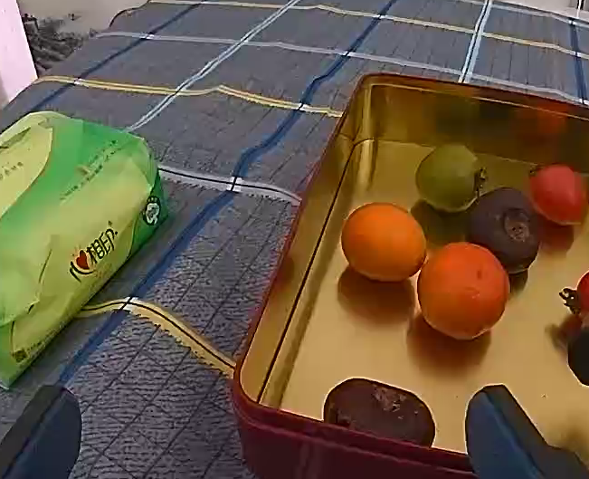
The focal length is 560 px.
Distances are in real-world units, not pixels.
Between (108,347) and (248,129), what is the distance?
0.20 m

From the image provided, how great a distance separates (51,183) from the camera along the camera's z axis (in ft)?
0.79

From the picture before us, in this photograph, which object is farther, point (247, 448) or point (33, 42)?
point (33, 42)

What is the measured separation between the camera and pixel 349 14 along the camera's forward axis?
54.6cm

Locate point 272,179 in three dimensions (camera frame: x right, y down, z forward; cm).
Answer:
(-1.2, -3.5, 32.3)

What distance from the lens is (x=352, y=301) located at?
25.6 centimetres

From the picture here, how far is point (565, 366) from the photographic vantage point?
0.740 ft

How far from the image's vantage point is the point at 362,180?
0.33 meters

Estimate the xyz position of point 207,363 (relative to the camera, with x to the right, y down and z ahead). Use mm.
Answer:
(-36, 52, 227)

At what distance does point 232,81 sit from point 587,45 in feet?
1.23

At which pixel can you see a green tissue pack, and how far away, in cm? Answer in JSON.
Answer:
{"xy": [24, 238], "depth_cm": 22.1}

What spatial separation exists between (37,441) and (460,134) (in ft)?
1.02

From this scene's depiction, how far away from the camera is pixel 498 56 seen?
469 millimetres

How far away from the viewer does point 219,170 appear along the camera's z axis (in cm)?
33.0

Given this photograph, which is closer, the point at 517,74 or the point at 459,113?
the point at 459,113

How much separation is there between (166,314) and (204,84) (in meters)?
0.25

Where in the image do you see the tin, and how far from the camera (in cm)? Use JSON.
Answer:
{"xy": [332, 451], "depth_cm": 16.0}

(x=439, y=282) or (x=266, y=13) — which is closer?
(x=439, y=282)

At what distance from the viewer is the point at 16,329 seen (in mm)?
215
